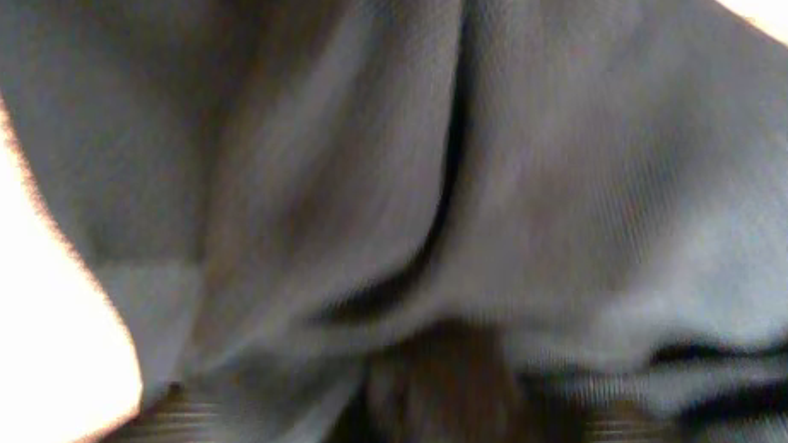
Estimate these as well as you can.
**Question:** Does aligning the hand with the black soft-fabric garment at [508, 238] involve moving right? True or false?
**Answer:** True.

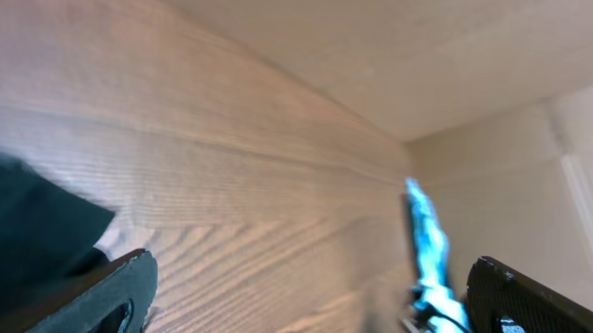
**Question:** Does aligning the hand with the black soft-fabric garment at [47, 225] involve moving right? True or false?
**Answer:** False.

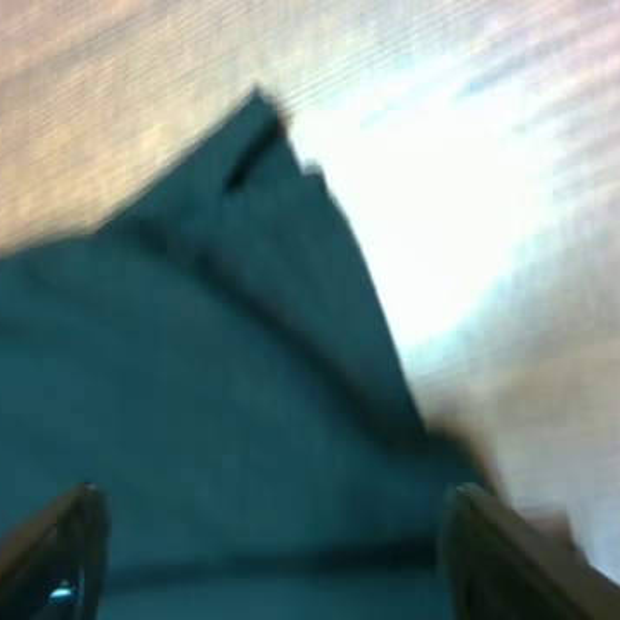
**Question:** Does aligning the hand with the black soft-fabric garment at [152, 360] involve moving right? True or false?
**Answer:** False.

